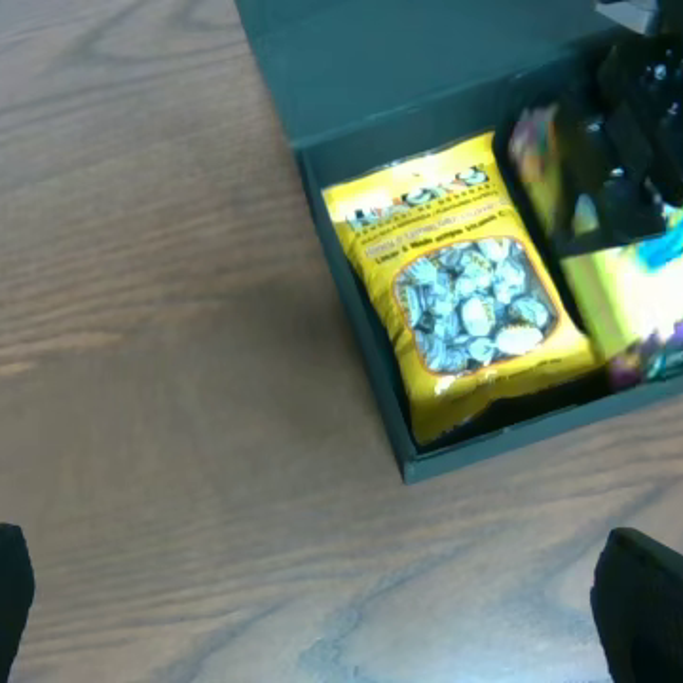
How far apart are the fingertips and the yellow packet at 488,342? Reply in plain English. 10.3 inches, roughly.
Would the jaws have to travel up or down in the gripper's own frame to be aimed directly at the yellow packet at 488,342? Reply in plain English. You'd move down.
